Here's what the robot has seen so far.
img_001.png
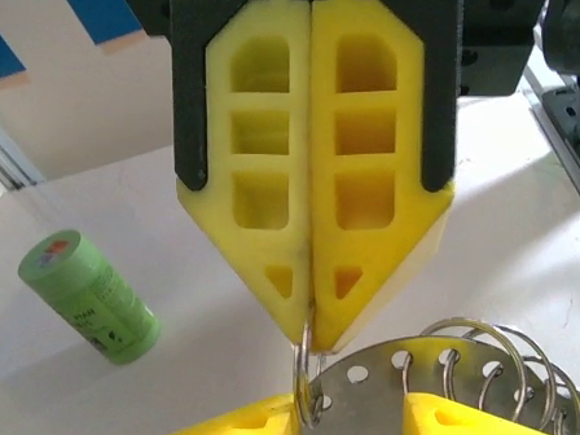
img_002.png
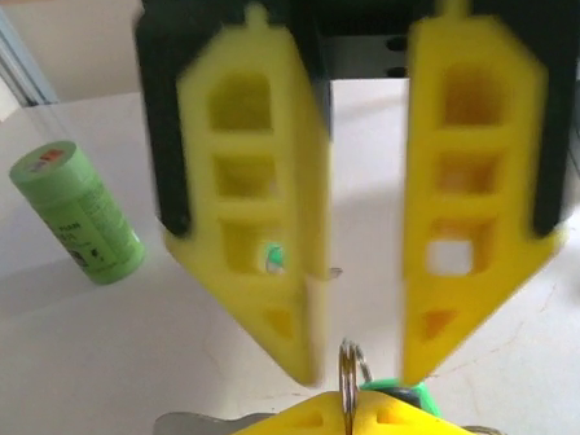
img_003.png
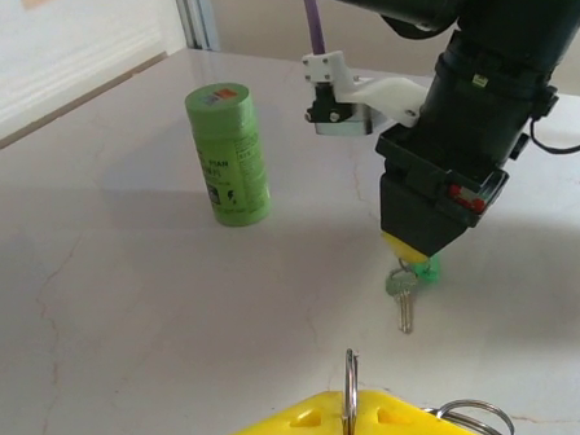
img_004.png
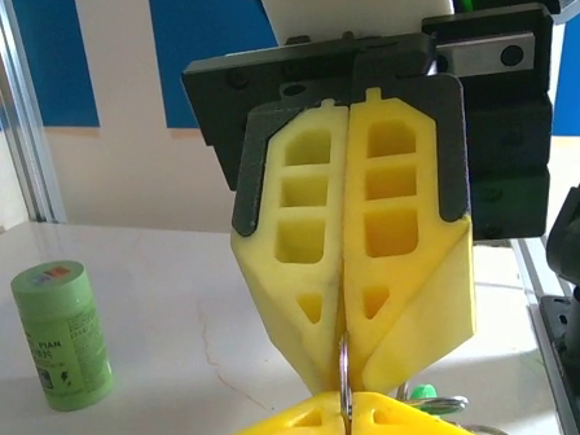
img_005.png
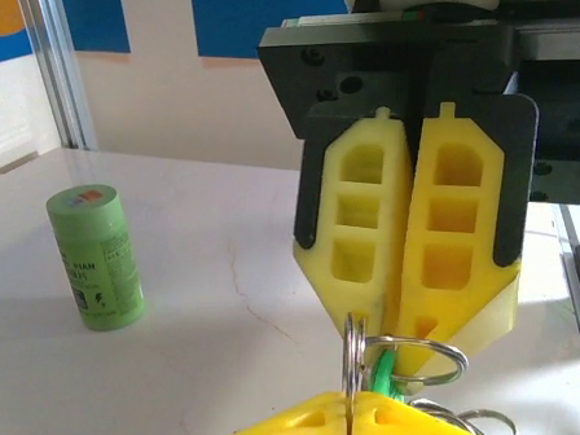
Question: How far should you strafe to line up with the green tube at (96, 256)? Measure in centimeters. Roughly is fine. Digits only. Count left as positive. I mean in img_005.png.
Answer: 18

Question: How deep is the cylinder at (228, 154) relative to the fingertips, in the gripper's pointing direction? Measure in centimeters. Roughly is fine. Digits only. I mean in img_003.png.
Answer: 30

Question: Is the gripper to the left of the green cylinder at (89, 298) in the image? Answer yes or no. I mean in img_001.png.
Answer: No.

